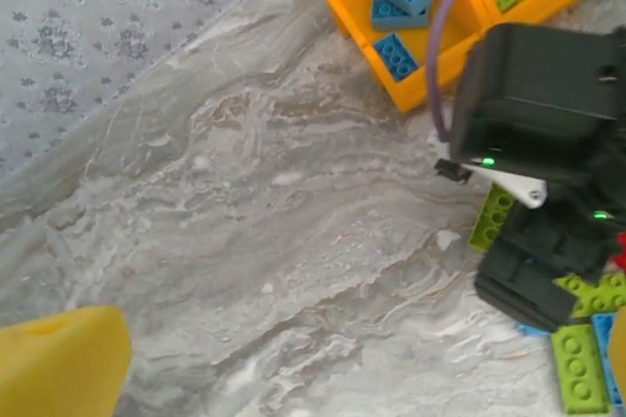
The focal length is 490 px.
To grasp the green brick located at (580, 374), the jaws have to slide right.
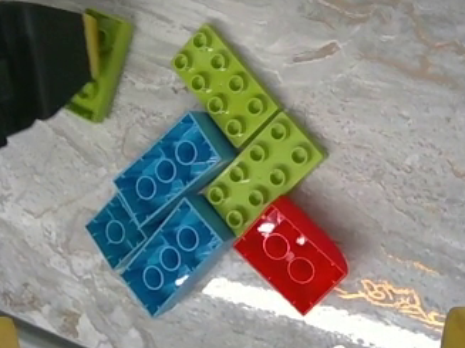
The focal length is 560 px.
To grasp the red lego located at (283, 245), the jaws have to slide right.
